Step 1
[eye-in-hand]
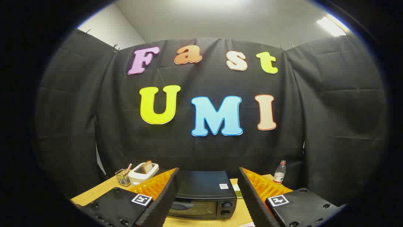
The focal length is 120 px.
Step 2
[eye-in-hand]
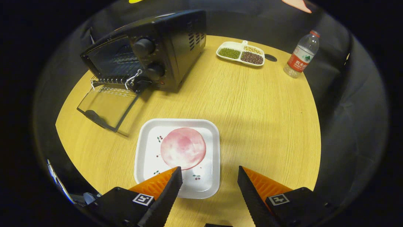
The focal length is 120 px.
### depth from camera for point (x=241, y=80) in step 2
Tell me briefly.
28.1 centimetres from the camera.

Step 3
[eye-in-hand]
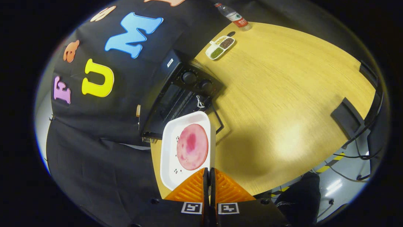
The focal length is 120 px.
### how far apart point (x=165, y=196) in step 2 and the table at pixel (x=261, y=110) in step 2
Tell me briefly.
Estimated: 24.0 centimetres.

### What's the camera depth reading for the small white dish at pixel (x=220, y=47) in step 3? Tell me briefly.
About 48.5 centimetres.

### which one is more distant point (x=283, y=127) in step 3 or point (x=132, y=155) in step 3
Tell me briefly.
It would be point (x=132, y=155) in step 3.

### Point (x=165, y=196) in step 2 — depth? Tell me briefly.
Looks like 7.4 centimetres.

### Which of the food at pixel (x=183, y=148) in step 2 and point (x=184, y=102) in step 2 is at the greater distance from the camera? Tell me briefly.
point (x=184, y=102) in step 2

